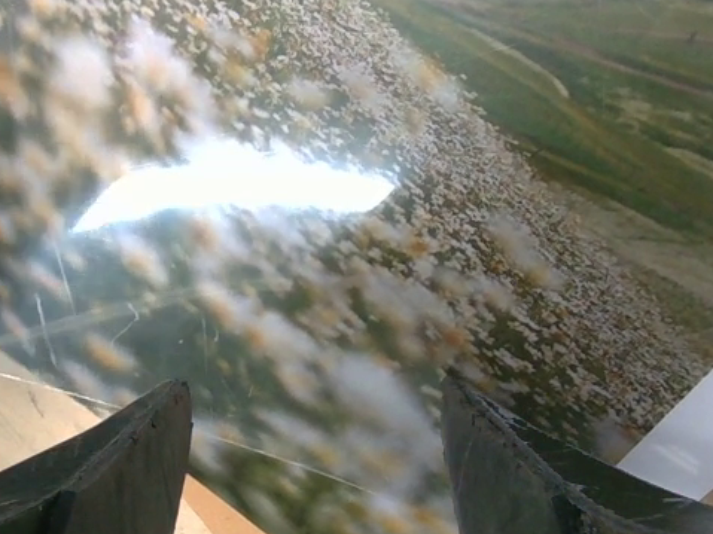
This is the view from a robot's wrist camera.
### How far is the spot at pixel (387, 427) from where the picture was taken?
Approximately 16.5 cm

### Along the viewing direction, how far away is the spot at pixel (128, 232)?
Approximately 17.8 cm

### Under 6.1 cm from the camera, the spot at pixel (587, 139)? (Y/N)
N

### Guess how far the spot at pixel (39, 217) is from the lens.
Approximately 19.3 cm

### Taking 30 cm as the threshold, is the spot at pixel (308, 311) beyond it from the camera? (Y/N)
N

